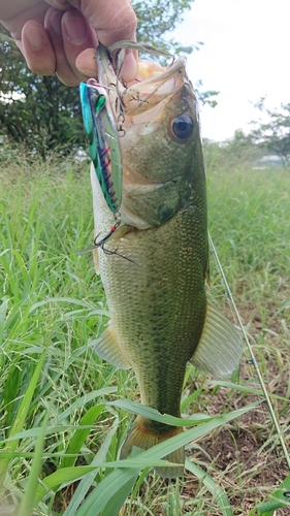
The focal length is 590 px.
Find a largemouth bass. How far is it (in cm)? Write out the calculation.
Position in the image: (159, 248)
Edges: (147, 62), (168, 477)
Apparent size = √((168 − 147)² + (477 − 62)²) = 416 px
Physical size ≈ 31.5 cm
Distance from the camera = focal length × physical size ÷ apparent size = 590 × 31.5 ÷ 416 = 44.7 cm
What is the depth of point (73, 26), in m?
0.550
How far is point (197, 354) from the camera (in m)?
0.486
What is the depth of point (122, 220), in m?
0.438
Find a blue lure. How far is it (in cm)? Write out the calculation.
Position in the image: (102, 140)
Edges: (90, 78), (117, 211)
Apparent size = √((117 − 90)² + (211 − 78)²) = 136 px
Physical size ≈ 8.8 cm
Distance from the camera = focal length × physical size ÷ apparent size = 590 × 8.8 ÷ 136 = 38.2 cm
